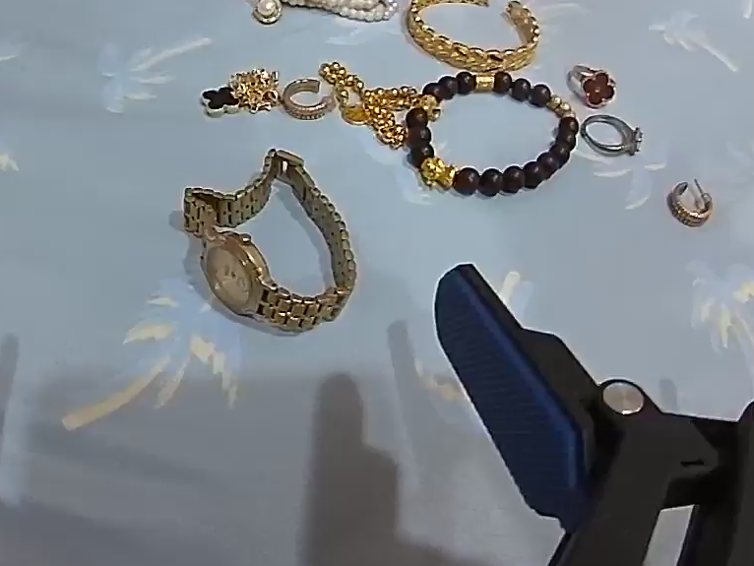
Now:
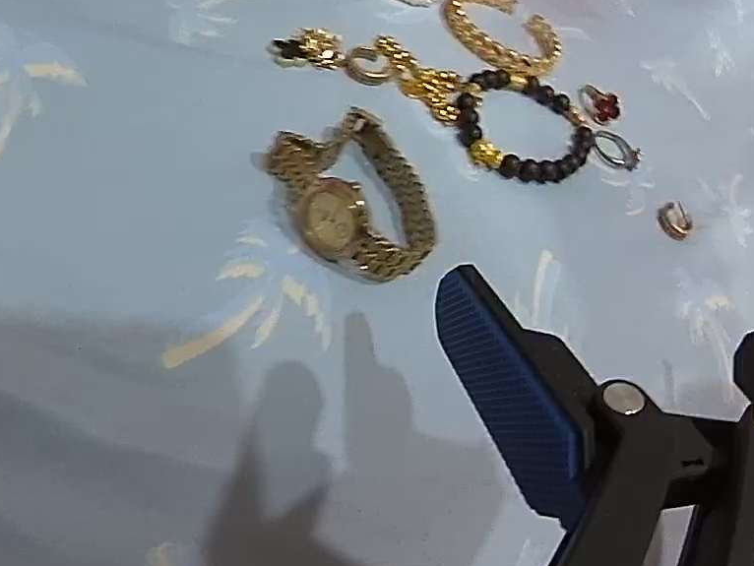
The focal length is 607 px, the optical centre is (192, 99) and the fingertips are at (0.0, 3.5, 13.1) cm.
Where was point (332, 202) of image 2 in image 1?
[229, 258]
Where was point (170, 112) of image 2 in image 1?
[93, 183]
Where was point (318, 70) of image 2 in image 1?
[252, 114]
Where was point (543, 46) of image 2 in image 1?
[523, 34]
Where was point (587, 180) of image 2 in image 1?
[574, 178]
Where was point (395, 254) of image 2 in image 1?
[300, 304]
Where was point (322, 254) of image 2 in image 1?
[234, 309]
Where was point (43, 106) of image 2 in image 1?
out of view
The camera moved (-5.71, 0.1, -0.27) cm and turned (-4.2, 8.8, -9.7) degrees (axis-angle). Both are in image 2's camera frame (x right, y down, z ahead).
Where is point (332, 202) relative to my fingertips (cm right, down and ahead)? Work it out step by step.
Match in image 1: (229, 258)
Lens distortion: small
Corrected for the turn = (229, 258) rotated by (4.2, -8.8, 9.7) degrees = (113, 208)
Shift in x = 113 − 332 = -219 px
Pixels from centre = 113 − 192 = -79 px
Depth = (focal length × move right − pixels from centre × move ahead) ÷ shift = (607 × (-5.71) − (-79) × (-0.27)) ÷ (-219) = (-3465.97 − 21.33) ÷ (-219) = -3487.3 ÷ (-219) = 15.9 cm
Right of the camera ≈ 3.8 cm
Down from the camera ≈ 2.8 cm
From the fingertips = (right, down, depth) − fingertips = (3.8, 2.8, 15.9) − (0.0, 3.5, 13.1) = (3.8, -0.7, 2.8) cm
If I closed now, would that point be between the fingertips? no
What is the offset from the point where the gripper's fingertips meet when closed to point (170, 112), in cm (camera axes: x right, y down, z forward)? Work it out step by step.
Match in image 1: (93, 183)
Lens distortion: small
Corrected for the turn = (93, 183) rotated by (4.2, -8.8, 9.7) degrees = (-14, 114)
Shift in x = -14 − 170 = -184 px
Pixels from centre = -14 − 192 = -206 px
Depth = (focal length × move right − pixels from centre × move ahead) ÷ shift = (607 × (-5.71) − (-206) × (-0.27)) ÷ (-184) = (-3465.97 − 55.62) ÷ (-184) = -3521.59 ÷ (-184) = 19.1 cm
Right of the camera = (x − centre x) × depth ÷ focal length = (170 − 192) × 19.1 ÷ 607 = -0.7 cm
Down from the camera = (y − centre y) × depth ÷ focal length = (112 − 99) × 19.1 ÷ 607 = 0.4 cm
From the fingertips = (right, down, depth) − fingertips = (-0.7, 0.4, 19.1) − (0.0, 3.5, 13.1) = (-0.7, -3.1, 6.0) cm
If I closed now, would that point be between the fingertips? no
